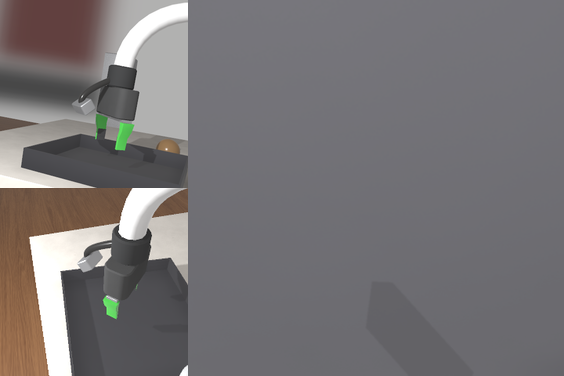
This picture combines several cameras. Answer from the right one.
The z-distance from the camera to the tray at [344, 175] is 15.7cm.
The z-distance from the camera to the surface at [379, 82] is 14.0cm.
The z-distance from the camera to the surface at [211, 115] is 14.3cm.
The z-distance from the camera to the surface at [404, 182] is 16.0cm.
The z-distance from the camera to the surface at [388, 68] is 13.7cm.
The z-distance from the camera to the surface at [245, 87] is 13.9cm.
